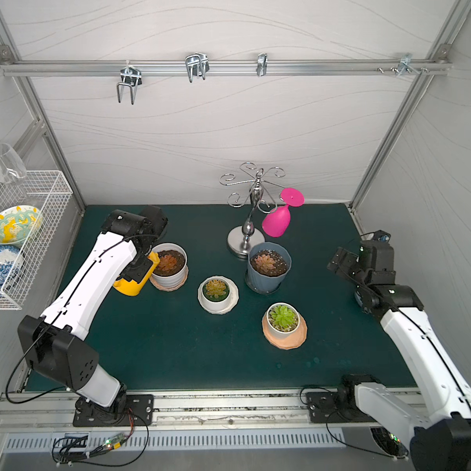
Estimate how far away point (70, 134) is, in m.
1.006
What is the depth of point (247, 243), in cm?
110.5
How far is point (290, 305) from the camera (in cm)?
84.5
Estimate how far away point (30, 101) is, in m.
0.888
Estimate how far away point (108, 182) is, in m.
1.172
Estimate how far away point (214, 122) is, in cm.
97.8
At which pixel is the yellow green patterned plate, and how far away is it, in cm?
(15, 224), 72.3 cm
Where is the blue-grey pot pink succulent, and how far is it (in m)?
(269, 262), 0.931 m
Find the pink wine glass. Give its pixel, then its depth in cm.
(276, 222), 96.5 cm
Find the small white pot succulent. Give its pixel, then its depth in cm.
(219, 295), 89.6 cm
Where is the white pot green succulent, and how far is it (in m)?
(283, 319), 0.805 m
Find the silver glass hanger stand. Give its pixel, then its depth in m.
(245, 240), 1.094 m
